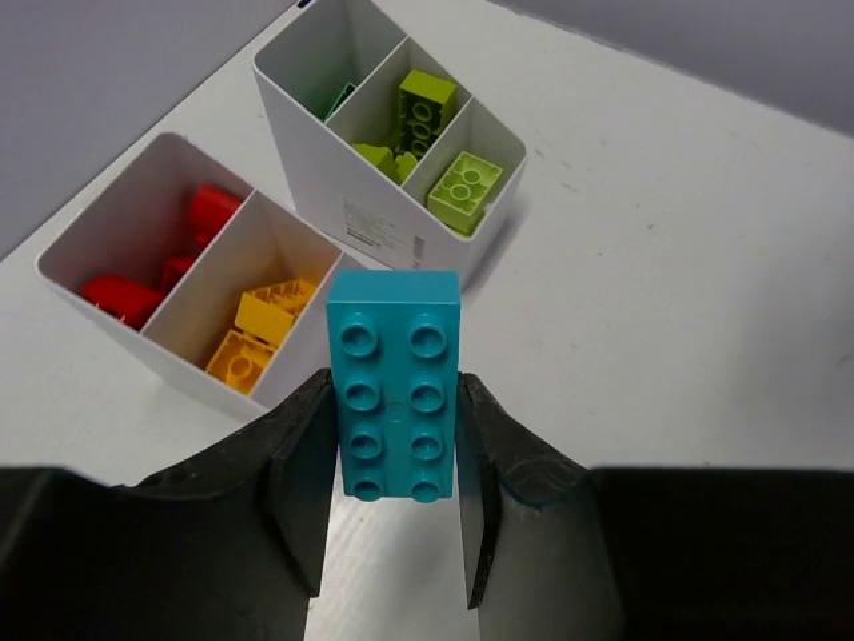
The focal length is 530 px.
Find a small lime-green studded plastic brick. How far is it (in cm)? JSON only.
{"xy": [429, 94], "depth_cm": 32.7}
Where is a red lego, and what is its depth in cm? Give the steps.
Location: (126, 299)
Edges: (90, 282), (152, 313)
Size in pixels = √((152 − 90)² + (313 − 282)²) = 69 px
True size ≈ 3.3 cm
Depth = focal length × true size / size in pixels = 530 × 3.3 / 69 = 25.3 cm
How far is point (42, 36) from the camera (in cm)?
33.3
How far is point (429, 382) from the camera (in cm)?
12.5
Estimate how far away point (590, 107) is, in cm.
46.8
